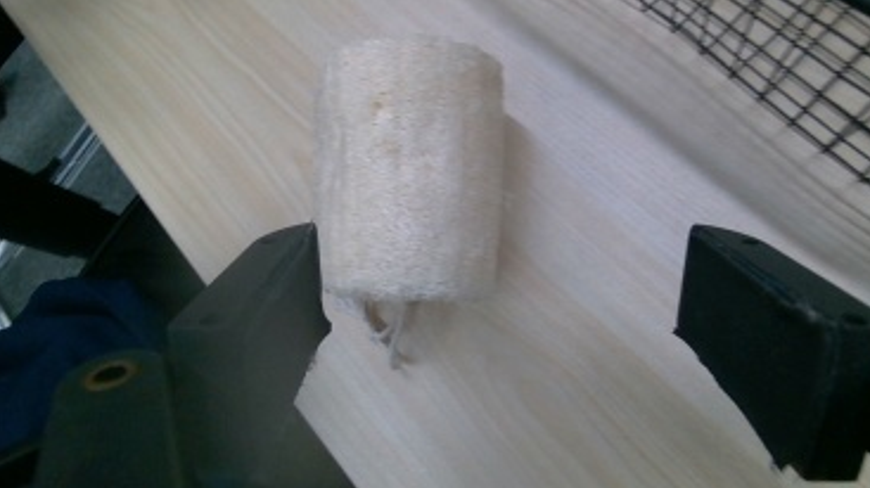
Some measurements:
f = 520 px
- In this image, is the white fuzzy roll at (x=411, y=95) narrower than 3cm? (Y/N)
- N
